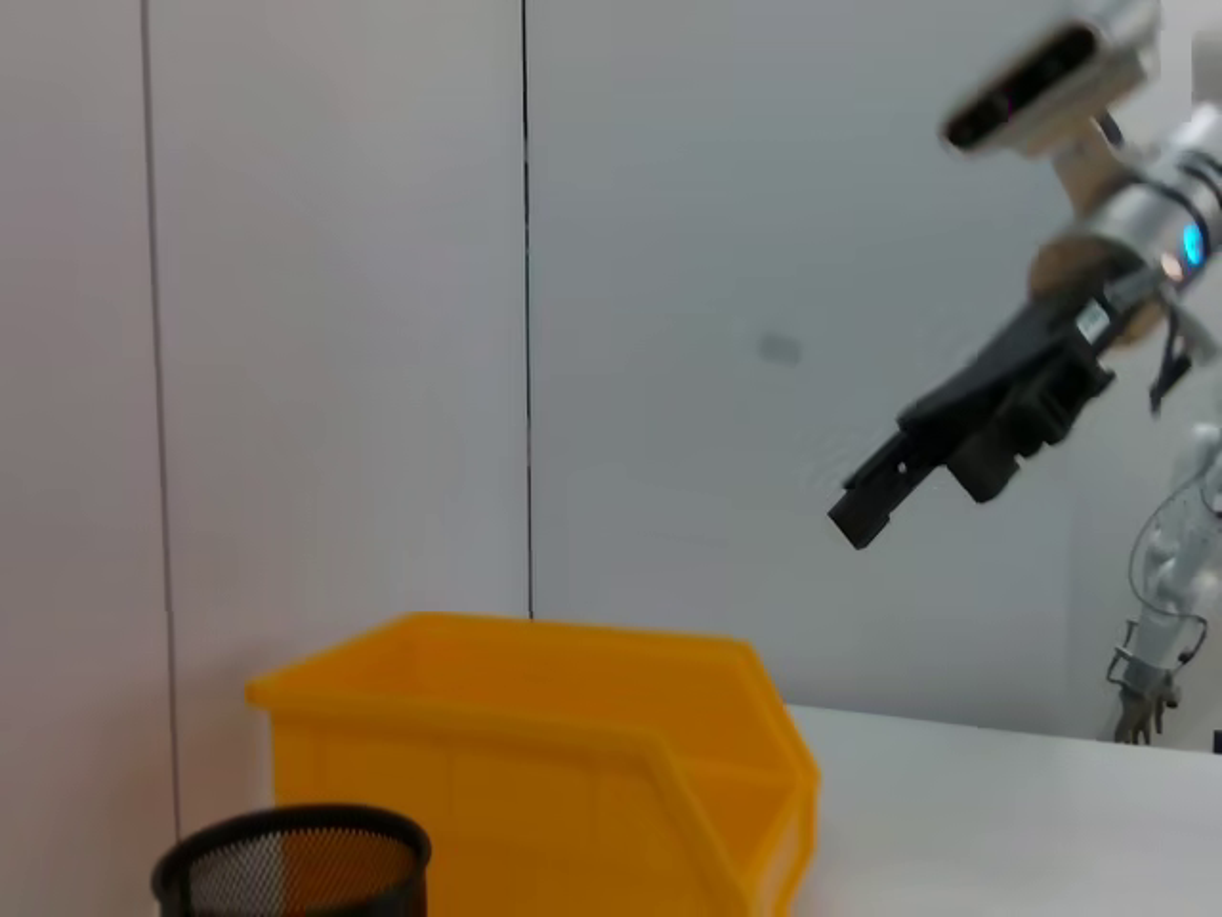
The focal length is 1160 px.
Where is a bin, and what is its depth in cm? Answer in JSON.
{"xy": [552, 767], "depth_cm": 44.2}
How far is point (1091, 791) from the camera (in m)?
0.674
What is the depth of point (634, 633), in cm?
56.5
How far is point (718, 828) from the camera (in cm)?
54.0
